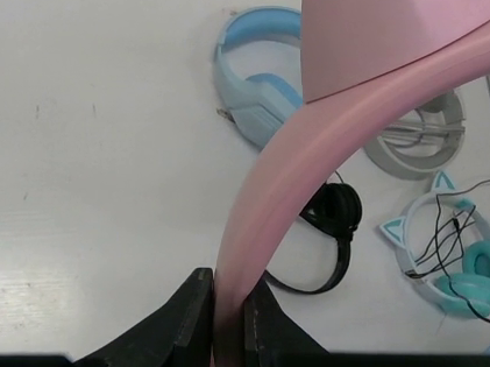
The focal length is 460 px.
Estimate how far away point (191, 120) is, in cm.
60.3
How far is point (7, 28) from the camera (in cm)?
53.3
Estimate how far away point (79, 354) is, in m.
0.492
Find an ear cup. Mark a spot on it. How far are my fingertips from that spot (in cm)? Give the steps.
Where the fingertips would meet: pixel (228, 280), depth ≈ 14.9 cm
Ear cup: pixel (475, 288), depth ≈ 65.2 cm
Ahead = object depth - fingertip depth = 65.2 - 14.9 = 50.3 cm
Right of the fingertips ≈ 33.4 cm
Down from the fingertips ≈ 6.8 cm
Distance = √(ahead² + right² + down²) = √(50.3² + 33.4² + 6.8²) = 60.8 cm
